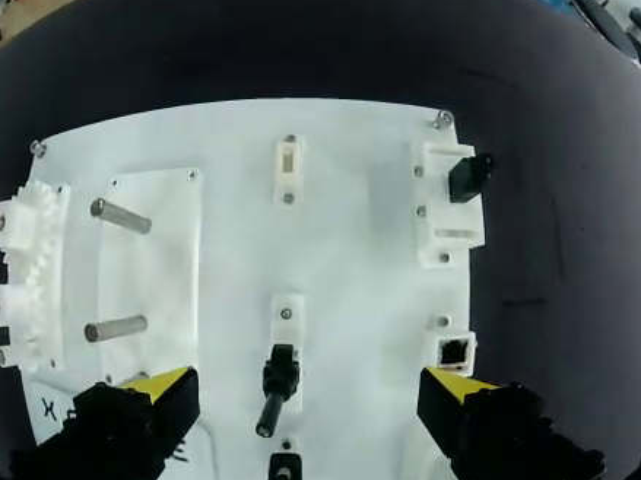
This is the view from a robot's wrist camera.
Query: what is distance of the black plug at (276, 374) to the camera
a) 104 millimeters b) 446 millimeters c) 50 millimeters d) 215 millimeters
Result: a
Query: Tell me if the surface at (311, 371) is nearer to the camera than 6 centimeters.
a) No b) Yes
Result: a
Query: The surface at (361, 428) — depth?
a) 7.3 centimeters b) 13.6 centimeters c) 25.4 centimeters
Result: b
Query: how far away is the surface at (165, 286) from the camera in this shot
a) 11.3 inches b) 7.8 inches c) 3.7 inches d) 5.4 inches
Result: d
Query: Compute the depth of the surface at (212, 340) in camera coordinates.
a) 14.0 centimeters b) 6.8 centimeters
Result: a
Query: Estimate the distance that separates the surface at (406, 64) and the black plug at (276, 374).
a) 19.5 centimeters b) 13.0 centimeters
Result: a
